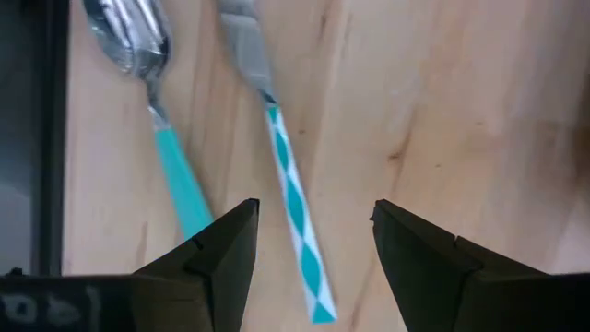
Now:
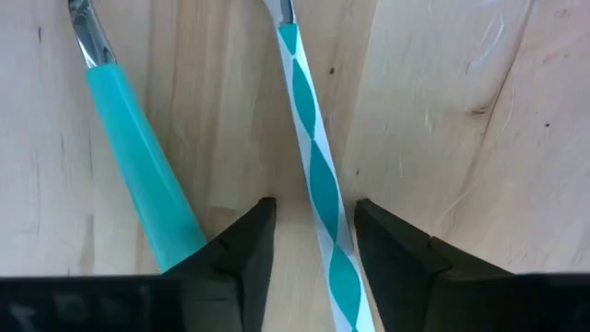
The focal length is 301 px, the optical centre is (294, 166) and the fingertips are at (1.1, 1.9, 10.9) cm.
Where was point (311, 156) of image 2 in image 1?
[286, 184]
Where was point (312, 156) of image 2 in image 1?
[287, 184]
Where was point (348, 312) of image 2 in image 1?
[312, 286]
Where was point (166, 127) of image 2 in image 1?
[198, 163]
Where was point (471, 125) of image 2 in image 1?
[390, 165]
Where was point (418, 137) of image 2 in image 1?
[357, 173]
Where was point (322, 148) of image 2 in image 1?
[293, 180]
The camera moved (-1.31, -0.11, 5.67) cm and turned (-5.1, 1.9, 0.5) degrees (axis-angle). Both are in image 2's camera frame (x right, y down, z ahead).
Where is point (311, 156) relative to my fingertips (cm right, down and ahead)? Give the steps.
Same point in image 1: (286, 184)
Lens distortion: small
With the camera's turn undone = (286, 184) rotated by (5.1, -1.9, -0.5) degrees = (276, 157)
Disparity in x = 276 - 311 = -35 px
Pixels from centre = 276 - 294 = -18 px
Depth = (focal length * move right - pixels from centre * move ahead) / disparity = (301 * (-1.31) - (-18) * 5.67) / (-35) = (-394.31 - (-102.06)) / (-35) = -292.25 / (-35) = 8.3 cm
Right of the camera = (x - centre x) * depth / focal length = (311 - 294) * 8.3 / 301 = 0.5 cm
Down from the camera = (y - centre y) * depth / focal length = (156 - 166) * 8.3 / 301 = -0.3 cm
Offset = (right, down, depth) - fingertips = (0.5, -0.3, 8.3) - (1.1, 1.9, 10.9) = (-0.6, -2.2, -2.6) cm
Between the fingers? no
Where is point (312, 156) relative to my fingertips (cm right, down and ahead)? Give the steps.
Same point in image 1: (287, 184)
Lens distortion: small
With the camera's turn undone = (287, 184) rotated by (5.1, -1.9, -0.5) degrees = (277, 157)
Disparity in x = 277 - 312 = -35 px
Pixels from centre = 277 - 294 = -17 px
Depth = (focal length * move right - pixels from centre * move ahead) / disparity = (301 * (-1.31) - (-17) * 5.67) / (-35) = (-394.31 - (-96.39)) / (-35) = -297.92 / (-35) = 8.5 cm
Right of the camera = (x - centre x) * depth / focal length = (312 - 294) * 8.5 / 301 = 0.5 cm
Down from the camera = (y - centre y) * depth / focal length = (156 - 166) * 8.5 / 301 = -0.3 cm
Offset = (right, down, depth) - fingertips = (0.5, -0.3, 8.5) - (1.1, 1.9, 10.9) = (-0.6, -2.2, -2.4) cm
Between the fingers? no
